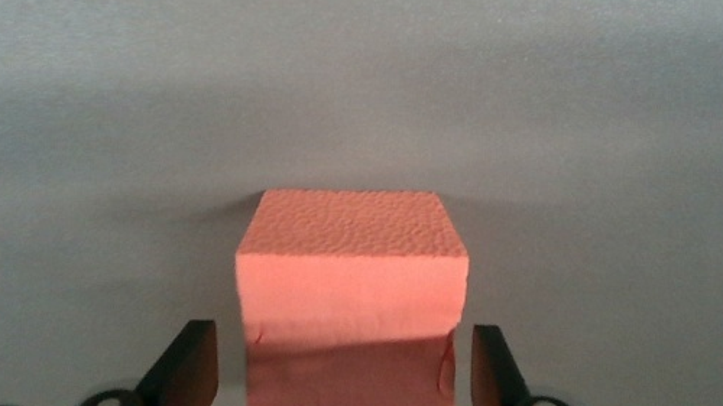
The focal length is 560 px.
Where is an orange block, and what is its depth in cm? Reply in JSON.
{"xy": [353, 278], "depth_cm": 13.8}
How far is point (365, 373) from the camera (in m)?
0.143
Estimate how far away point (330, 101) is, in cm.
18.5
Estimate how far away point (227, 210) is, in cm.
19.1
